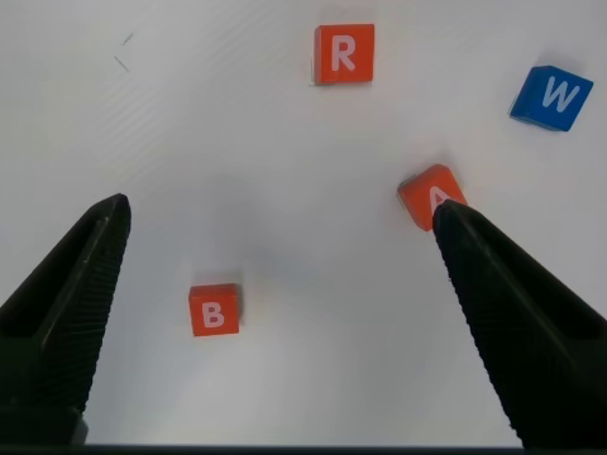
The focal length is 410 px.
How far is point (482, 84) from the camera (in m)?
0.24
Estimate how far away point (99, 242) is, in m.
0.10
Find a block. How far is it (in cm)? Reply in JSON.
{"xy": [555, 90], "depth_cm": 22.9}
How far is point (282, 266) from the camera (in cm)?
26.8
